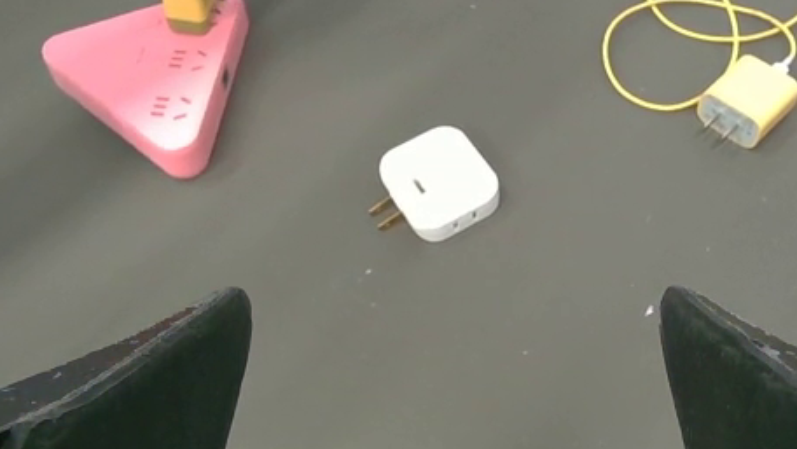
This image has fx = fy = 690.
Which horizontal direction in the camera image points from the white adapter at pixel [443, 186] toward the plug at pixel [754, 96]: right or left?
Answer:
Right
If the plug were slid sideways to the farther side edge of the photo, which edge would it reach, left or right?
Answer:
Left
